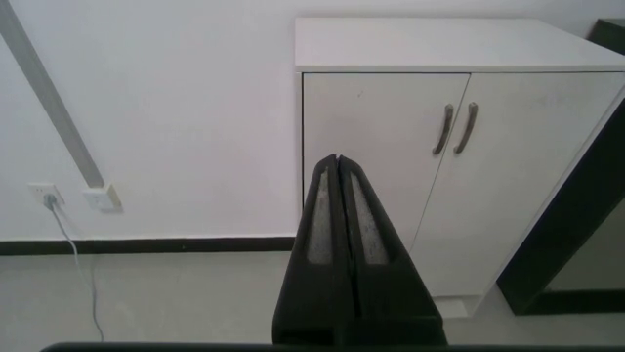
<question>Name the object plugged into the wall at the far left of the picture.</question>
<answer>It is a white power cord.</answer>
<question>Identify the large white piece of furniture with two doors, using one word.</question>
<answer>Cabinet</answer>
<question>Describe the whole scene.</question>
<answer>A black gripper points forward into a plain room with a white wall and a pale floor. A white two-door unit with curved metal handles stands on the right, next to a dark piece of furniture. On the left, a cord hangs from a wall outlet near a grey diagonal strip, and a dark baseboard runs along the bottom of the wall.</answer>
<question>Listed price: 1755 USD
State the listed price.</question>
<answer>1755 USD</answer>
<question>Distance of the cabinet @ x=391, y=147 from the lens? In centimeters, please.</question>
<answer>52.5</answer>
